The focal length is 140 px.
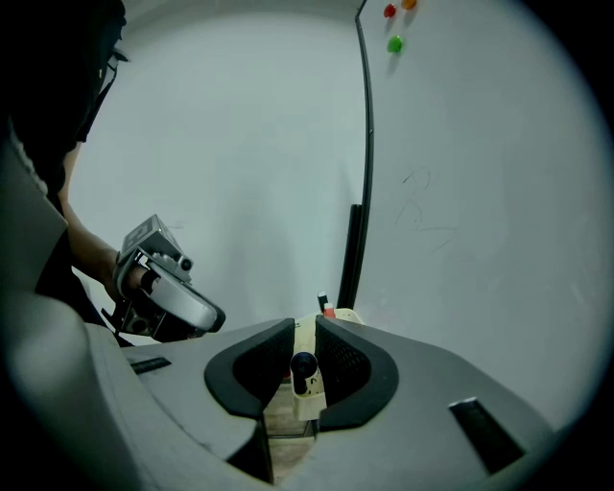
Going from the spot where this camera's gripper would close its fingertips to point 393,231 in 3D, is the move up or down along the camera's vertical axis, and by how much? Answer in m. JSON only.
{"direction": "up", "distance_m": 0.067}

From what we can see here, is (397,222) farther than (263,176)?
No

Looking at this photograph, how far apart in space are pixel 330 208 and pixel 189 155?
699mm

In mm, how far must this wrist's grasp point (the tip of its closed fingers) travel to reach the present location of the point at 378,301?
106

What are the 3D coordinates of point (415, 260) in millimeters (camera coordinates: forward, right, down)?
(110, 94, 14)

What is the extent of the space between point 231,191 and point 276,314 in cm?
60.6

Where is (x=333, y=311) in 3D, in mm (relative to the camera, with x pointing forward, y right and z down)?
(192, 36, 94)

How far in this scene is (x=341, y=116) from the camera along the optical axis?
1.840ft

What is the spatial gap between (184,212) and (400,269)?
2.548ft

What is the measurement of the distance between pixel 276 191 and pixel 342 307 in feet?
1.688

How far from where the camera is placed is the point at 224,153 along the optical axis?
0.519 m

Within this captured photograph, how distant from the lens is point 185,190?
51.3 cm

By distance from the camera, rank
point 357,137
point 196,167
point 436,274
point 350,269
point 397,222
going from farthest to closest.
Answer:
point 357,137 → point 196,167 → point 350,269 → point 397,222 → point 436,274

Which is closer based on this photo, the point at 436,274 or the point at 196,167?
the point at 436,274

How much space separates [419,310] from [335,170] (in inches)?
25.07

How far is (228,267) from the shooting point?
59.8 centimetres

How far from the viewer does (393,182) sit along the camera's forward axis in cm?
14.1

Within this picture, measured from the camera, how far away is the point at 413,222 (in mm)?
114

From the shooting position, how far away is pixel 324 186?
0.607 meters

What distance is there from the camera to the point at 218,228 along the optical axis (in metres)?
0.565

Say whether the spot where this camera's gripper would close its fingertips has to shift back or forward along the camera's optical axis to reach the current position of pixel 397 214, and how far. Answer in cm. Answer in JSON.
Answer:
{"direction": "forward", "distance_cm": 2.9}

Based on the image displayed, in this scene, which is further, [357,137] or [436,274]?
[357,137]

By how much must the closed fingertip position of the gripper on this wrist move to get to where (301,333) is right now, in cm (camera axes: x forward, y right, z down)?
(9.9, -0.3, 8.6)

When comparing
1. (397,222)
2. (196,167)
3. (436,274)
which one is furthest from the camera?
(196,167)

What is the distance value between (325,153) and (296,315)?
781 millimetres

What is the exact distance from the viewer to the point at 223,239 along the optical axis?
57.6 cm

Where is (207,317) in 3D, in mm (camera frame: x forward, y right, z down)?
(106, -89, 66)
